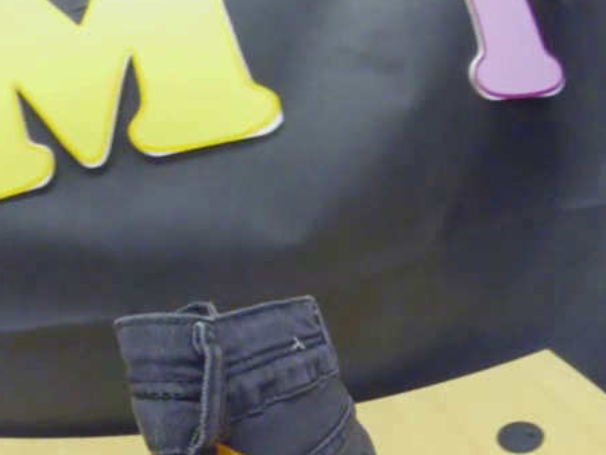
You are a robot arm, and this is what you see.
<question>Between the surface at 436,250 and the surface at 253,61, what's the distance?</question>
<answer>~348 mm</answer>
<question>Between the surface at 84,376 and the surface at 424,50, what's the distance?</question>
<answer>~651 mm</answer>
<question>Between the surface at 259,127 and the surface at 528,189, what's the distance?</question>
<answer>~392 mm</answer>
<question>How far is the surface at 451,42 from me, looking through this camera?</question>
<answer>~502 mm</answer>
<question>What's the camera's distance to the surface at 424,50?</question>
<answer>~498 mm</answer>
